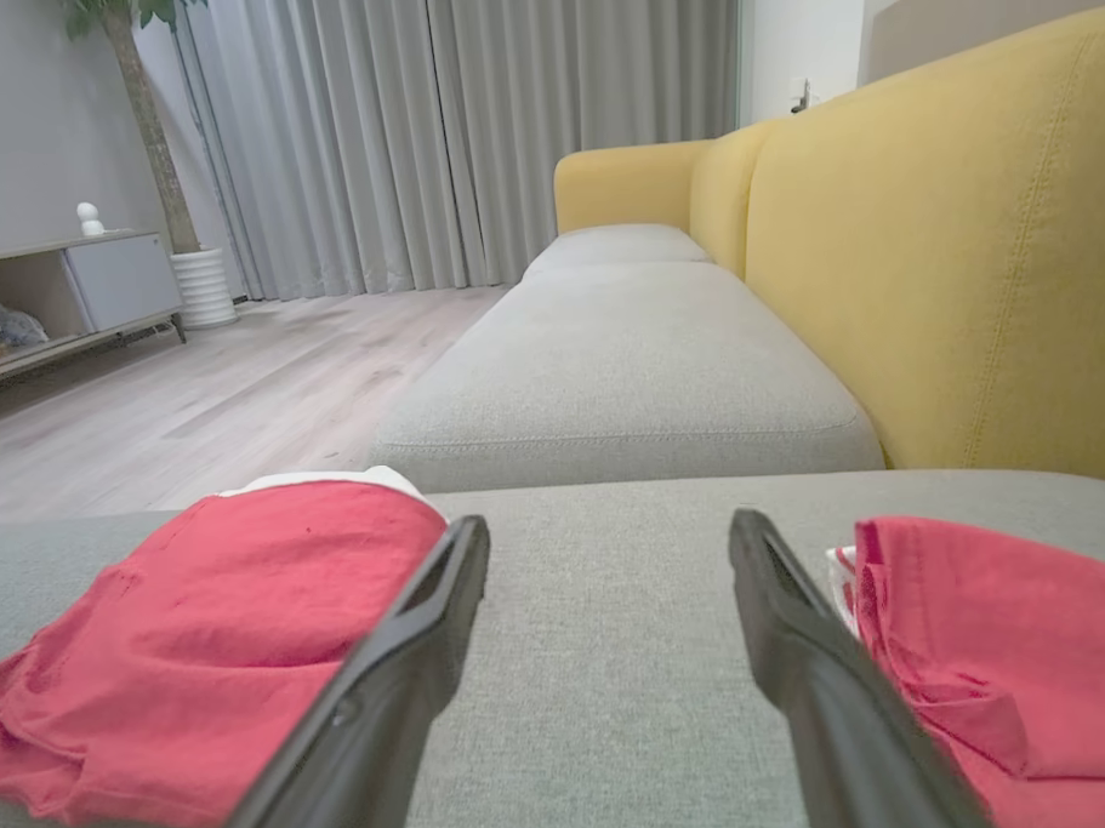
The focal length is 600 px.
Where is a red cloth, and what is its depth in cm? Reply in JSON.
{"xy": [134, 719], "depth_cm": 19.4}
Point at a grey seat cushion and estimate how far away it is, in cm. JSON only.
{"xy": [630, 373], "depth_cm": 67.2}
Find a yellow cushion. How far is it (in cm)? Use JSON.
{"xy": [1061, 220], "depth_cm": 43.6}
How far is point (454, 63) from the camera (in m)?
3.11
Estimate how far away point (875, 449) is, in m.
0.61
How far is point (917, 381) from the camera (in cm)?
58.0
